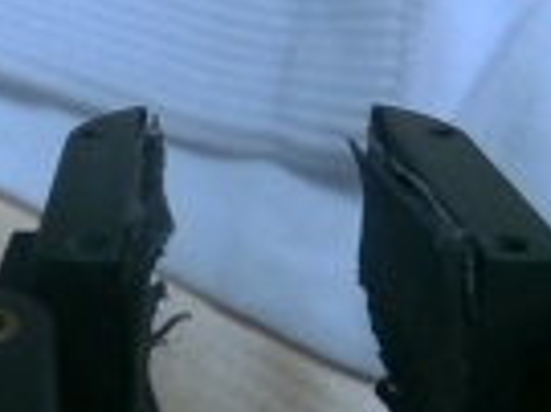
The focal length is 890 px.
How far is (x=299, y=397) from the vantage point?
0.15 m

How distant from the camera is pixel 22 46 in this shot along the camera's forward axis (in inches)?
6.15

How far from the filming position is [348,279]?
0.15m

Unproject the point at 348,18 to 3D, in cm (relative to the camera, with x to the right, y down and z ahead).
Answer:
(1.4, -3.6, 16.8)

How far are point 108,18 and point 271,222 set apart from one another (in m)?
0.05

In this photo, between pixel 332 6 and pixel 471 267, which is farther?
pixel 332 6

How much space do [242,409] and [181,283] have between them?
2.3cm

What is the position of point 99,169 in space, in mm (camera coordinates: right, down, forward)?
(-18, -4, 89)

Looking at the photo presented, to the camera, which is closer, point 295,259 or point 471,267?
point 471,267

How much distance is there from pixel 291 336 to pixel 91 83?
57 mm

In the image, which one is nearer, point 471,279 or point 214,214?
point 471,279

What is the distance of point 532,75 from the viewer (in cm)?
16.9

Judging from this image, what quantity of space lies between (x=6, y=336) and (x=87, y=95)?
94 mm

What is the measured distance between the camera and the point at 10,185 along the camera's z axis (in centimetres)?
15.3

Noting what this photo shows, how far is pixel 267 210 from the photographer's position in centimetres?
15.7

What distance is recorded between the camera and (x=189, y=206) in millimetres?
155

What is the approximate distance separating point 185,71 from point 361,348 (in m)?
0.06

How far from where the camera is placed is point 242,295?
0.501 feet

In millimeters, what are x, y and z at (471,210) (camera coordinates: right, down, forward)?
(18, 0, 84)

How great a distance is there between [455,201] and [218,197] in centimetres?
7.7

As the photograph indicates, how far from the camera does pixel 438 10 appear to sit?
0.562 feet
